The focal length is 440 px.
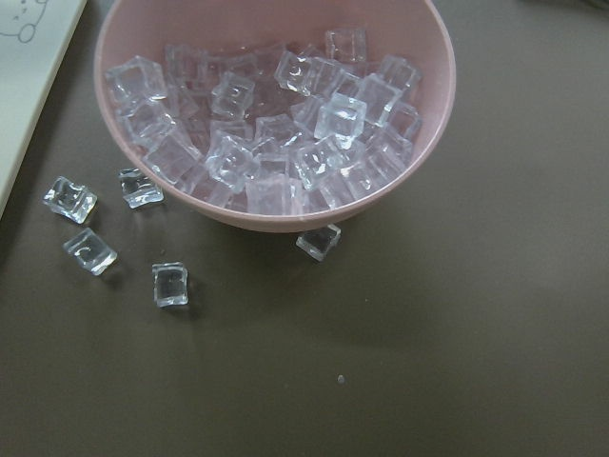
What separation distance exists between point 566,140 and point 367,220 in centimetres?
17.6

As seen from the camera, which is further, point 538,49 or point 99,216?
point 538,49

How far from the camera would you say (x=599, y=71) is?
373 mm

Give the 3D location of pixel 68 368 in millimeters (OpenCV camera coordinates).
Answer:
(-141, 82, 264)

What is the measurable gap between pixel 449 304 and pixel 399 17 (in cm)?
18.2

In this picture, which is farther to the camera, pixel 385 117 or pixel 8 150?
pixel 8 150

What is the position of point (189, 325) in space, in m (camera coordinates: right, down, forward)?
(-0.072, 0.059, 0.276)

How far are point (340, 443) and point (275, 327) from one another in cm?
7.6

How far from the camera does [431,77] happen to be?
0.25 meters

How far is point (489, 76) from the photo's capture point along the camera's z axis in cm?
36.6

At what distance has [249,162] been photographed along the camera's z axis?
26.2 cm

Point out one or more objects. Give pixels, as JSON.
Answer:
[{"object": "pink bowl", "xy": [438, 114]}]

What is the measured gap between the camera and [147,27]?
0.27 metres

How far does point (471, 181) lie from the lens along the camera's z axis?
32.7cm

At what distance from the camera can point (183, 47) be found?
289mm

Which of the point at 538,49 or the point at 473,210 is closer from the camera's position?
the point at 473,210

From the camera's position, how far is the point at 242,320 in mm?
279

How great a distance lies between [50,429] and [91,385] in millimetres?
31
